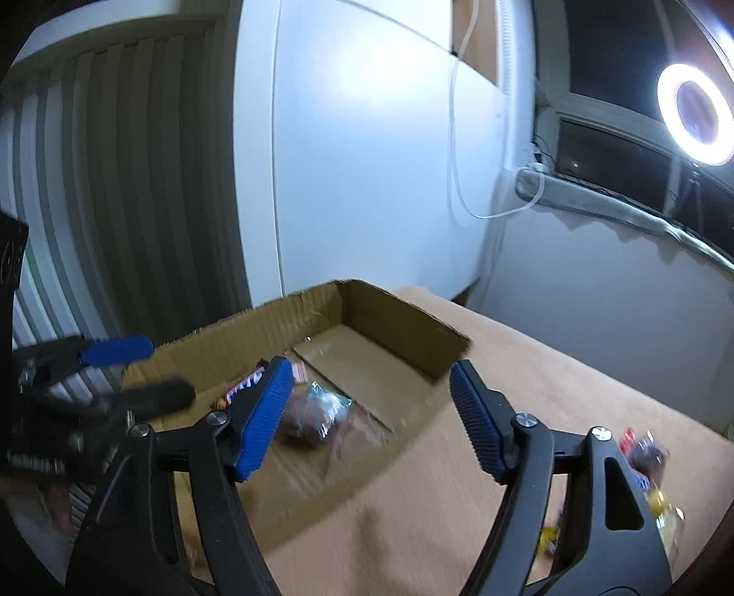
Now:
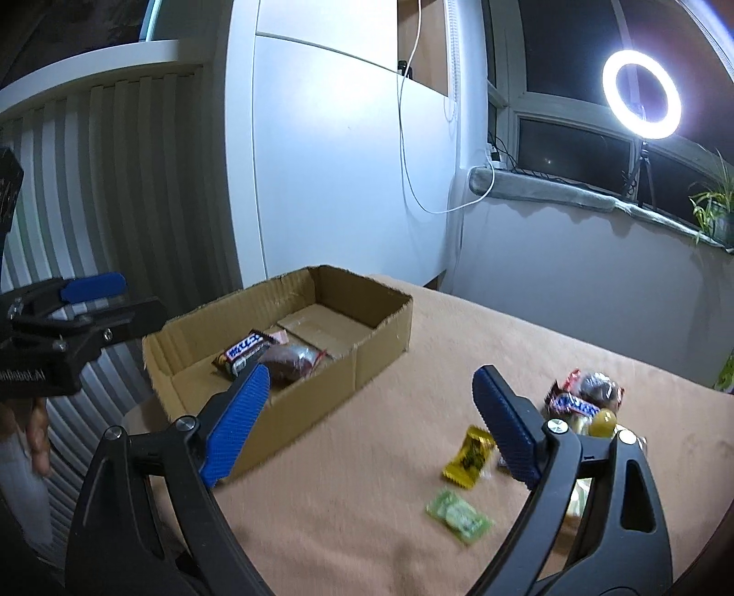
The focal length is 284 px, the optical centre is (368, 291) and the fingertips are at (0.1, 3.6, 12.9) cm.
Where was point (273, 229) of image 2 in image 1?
[293, 229]
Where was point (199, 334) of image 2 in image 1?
[194, 364]
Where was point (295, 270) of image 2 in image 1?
[319, 285]
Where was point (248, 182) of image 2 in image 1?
[263, 169]
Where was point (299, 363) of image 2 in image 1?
[324, 431]
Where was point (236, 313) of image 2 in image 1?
[242, 338]
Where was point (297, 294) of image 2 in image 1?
[319, 314]
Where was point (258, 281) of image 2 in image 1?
[271, 296]
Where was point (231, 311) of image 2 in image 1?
[236, 336]
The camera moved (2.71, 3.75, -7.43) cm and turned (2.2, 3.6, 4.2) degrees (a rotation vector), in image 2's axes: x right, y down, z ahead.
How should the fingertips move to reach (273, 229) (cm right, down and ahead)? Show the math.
Same point in image 1: (293, 229)
Lens distortion: too large to triangulate
Depth by eye ≈ 33.8 cm
Right of the camera ≈ -12.0 cm
Down from the camera ≈ -7.8 cm
Offset = (right, down, depth) - fingertips = (-12.0, -7.8, 33.8) - (0.1, 3.6, 12.9) = (-12.1, -11.4, 20.9) cm
Would the fingertips close on that exact spot? no
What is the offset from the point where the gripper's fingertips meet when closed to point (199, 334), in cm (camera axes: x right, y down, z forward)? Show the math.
Same point in image 1: (194, 364)
Lens distortion: too large to triangulate
Depth by eye ≈ 27.4 cm
Right of the camera ≈ -19.0 cm
Down from the camera ≈ 4.9 cm
Offset = (right, down, depth) - fingertips = (-19.0, 4.9, 27.4) - (0.1, 3.6, 12.9) = (-19.1, 1.3, 14.5) cm
Would the fingertips close on that exact spot? no
